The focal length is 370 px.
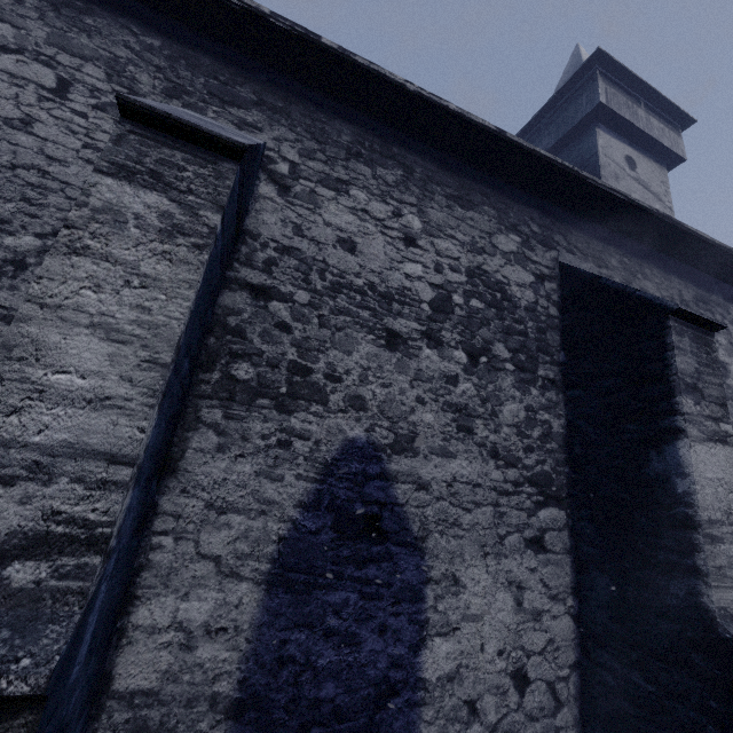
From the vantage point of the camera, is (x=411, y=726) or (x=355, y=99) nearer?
(x=411, y=726)

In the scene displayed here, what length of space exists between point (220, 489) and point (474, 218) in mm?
3826

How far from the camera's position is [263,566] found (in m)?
2.54

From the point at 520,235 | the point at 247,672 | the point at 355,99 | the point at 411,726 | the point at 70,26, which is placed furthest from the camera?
the point at 520,235

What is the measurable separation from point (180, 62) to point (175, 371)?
10.5 ft

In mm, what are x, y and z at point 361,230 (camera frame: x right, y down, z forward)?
(-51, -1332, 3596)

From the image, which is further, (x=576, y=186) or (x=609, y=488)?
(x=576, y=186)

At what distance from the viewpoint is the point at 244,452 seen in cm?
268

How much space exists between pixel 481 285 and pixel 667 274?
11.7 ft

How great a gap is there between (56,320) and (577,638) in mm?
4529

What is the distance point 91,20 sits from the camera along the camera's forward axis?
3.13 metres

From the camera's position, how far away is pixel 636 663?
9.41 ft

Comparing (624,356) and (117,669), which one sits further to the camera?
(624,356)

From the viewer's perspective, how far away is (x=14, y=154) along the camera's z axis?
104 inches

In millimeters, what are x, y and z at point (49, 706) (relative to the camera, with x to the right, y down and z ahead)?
(-1062, 1139, 1229)

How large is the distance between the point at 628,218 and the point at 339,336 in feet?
14.8

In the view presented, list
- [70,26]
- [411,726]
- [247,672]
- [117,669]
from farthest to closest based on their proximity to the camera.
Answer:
[70,26] > [411,726] > [247,672] > [117,669]

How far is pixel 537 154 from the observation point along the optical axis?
423cm

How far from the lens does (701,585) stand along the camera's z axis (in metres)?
2.61

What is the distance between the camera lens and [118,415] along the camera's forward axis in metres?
1.58

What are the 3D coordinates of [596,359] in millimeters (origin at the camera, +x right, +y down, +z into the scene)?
(2395, -78, 3822)

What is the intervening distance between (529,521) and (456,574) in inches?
36.2

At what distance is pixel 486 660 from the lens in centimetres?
294
